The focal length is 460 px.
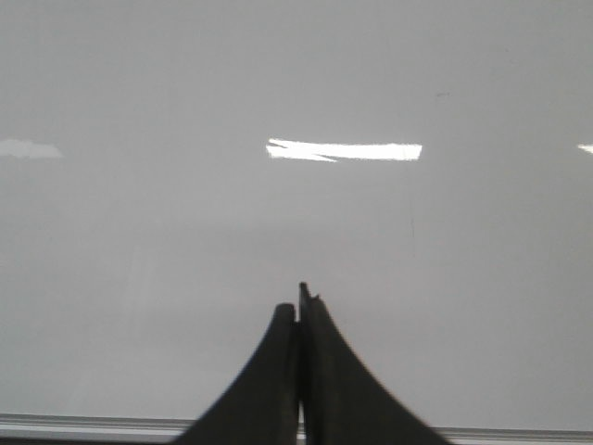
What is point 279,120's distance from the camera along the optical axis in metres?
0.338

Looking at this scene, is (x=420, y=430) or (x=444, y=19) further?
(x=444, y=19)

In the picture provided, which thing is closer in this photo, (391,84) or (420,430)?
(420,430)

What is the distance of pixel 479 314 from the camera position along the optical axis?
1.115 ft

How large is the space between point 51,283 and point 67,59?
0.553ft

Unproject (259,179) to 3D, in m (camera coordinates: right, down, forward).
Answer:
(-0.025, -0.024, 0.341)

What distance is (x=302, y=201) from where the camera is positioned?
1.116 feet

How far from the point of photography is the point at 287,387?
0.268 ft

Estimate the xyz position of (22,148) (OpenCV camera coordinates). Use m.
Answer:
(-0.203, -0.047, 0.346)

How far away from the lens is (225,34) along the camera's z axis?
0.336 meters

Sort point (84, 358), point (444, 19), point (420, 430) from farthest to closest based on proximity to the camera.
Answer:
point (84, 358) > point (444, 19) > point (420, 430)

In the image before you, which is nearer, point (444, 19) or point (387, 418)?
point (387, 418)

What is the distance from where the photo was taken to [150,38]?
0.339 meters

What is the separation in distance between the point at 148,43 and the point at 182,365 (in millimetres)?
244

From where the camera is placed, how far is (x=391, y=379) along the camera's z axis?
347mm

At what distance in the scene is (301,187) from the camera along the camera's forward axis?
34.0cm

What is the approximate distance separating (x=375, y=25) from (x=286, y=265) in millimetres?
187

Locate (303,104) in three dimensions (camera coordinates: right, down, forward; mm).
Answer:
(7, -79, 336)

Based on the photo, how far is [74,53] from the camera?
34.1 cm

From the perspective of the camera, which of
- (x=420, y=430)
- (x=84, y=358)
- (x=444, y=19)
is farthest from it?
(x=84, y=358)

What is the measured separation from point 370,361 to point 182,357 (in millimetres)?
144

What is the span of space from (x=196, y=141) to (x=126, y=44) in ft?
0.288

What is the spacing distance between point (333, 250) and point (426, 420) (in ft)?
0.482
